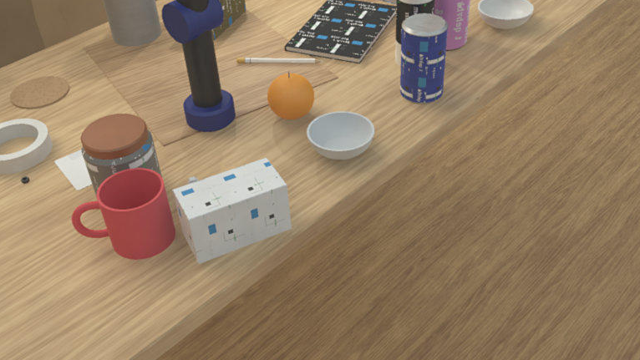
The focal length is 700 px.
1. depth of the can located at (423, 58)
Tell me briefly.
Looks like 1010 mm.
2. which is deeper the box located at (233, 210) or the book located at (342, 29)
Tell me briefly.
My answer is the book.
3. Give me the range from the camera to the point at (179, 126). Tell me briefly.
That's 1048 mm.
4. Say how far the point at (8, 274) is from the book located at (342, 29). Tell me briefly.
Around 692 mm, point to point.
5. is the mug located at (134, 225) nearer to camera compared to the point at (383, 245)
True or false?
true
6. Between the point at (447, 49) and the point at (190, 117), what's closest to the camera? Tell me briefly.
Looks like the point at (190, 117).
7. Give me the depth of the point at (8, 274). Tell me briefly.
About 831 mm from the camera.
